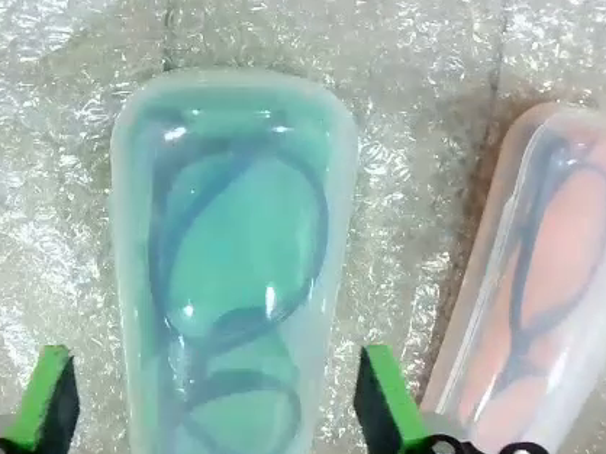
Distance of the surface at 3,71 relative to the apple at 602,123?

I'd need a view that shows the apple, and this one doesn't.

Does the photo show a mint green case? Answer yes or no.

Yes

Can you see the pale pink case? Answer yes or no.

Yes

